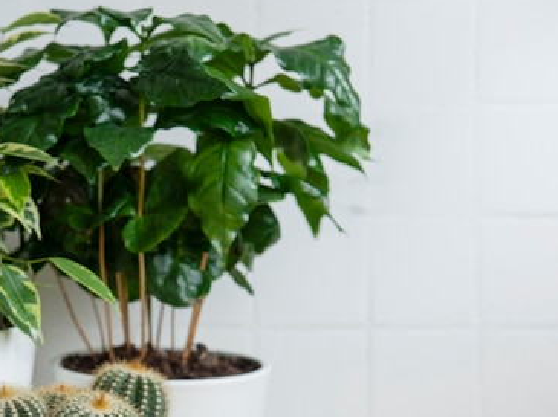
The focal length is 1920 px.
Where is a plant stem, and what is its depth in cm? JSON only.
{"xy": [142, 257], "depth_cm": 104.4}
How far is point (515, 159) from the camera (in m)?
1.152
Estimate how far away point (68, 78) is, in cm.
101.4
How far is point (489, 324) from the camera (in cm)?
116.6
